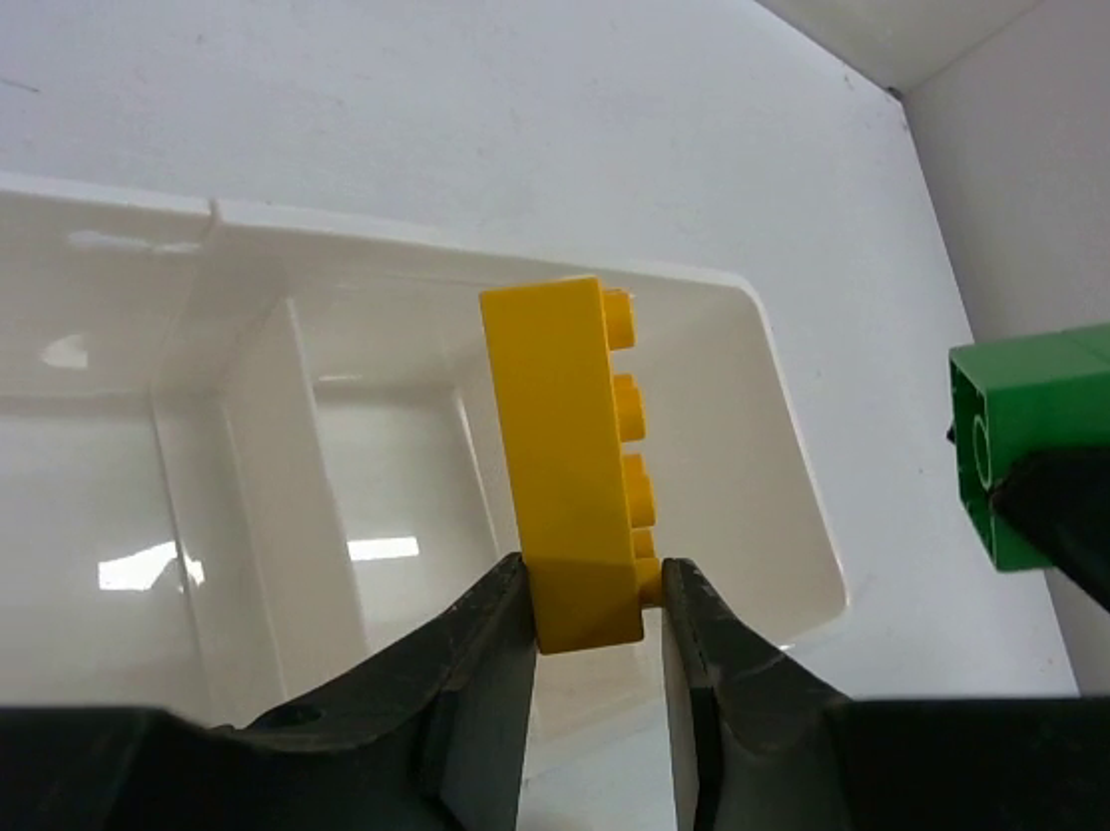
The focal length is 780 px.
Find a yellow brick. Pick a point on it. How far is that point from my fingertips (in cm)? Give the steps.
Where the fingertips would meet: at (611, 575), depth ~ 14.9 cm
Yellow brick: at (568, 449), depth ~ 13.0 cm
Forward = object depth - fingertip depth = 13.0 - 14.9 = -1.9 cm
Right of the fingertips ~ -0.6 cm
Down from the fingertips ~ -2.3 cm
Straight-line distance = sqrt(forward**2 + right**2 + down**2) = sqrt((-1.9)**2 + (-0.6)**2 + (-2.3)**2) = 3.0 cm
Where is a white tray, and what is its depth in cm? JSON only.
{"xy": [788, 501], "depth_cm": 30.2}
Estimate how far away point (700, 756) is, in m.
0.074
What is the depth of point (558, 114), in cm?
40.4
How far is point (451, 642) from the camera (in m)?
0.099
